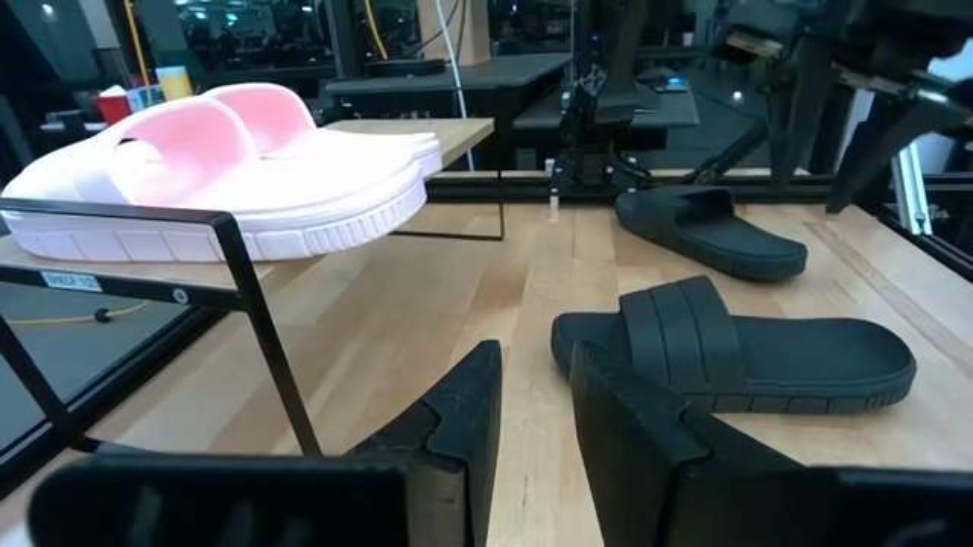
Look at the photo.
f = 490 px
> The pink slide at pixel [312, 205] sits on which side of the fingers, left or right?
Left.
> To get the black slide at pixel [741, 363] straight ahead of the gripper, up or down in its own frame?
Down.
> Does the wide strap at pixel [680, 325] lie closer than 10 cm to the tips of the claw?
No.
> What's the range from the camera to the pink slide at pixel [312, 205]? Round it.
22 cm.
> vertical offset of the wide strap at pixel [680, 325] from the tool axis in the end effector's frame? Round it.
Down: 9 cm.
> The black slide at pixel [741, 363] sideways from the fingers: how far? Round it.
Right: 15 cm.
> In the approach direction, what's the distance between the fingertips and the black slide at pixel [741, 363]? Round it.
18 cm.
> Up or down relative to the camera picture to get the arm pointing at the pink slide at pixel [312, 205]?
Up.
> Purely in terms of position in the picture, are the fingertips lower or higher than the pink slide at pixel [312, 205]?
Lower.
